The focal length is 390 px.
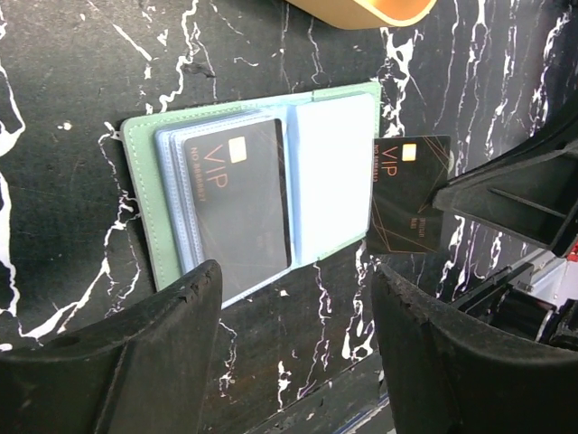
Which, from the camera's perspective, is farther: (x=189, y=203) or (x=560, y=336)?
(x=560, y=336)

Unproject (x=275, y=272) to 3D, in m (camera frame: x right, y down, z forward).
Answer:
(-0.007, 0.031, 0.220)

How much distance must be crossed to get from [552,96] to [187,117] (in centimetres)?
44.1

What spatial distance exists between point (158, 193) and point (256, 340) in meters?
0.119

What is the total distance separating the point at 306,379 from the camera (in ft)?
0.948

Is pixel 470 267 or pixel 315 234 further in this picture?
pixel 470 267

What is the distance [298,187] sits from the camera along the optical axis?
0.214 m

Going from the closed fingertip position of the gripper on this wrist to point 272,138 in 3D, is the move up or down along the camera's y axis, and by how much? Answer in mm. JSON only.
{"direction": "up", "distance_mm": 57}

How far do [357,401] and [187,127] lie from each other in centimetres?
29.4

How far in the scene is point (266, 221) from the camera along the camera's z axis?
204mm

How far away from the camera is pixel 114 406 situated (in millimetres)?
64

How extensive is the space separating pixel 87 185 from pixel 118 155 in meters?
0.017

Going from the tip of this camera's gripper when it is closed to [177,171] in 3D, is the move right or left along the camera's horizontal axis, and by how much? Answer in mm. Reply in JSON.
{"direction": "left", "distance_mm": 49}

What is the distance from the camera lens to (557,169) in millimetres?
236

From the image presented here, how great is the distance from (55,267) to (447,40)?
0.284 m

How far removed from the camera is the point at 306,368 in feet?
0.935

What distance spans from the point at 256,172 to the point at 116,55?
76 millimetres

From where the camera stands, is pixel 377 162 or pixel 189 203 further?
pixel 377 162

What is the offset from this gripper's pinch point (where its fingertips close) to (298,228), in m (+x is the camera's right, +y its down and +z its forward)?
(0.003, -0.013, 0.075)

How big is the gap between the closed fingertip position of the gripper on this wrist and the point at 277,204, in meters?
0.063

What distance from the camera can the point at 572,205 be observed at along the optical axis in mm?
233

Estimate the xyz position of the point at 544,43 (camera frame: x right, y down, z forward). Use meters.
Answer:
(0.257, -0.174, 0.382)

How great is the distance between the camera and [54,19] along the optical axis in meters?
0.137

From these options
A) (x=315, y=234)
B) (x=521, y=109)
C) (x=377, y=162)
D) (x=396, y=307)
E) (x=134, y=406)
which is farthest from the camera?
(x=521, y=109)

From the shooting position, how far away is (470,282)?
43.2 centimetres

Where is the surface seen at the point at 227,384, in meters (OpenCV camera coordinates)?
(-0.038, 0.103, 0.238)

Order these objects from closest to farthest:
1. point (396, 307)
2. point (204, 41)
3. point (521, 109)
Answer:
point (396, 307), point (204, 41), point (521, 109)
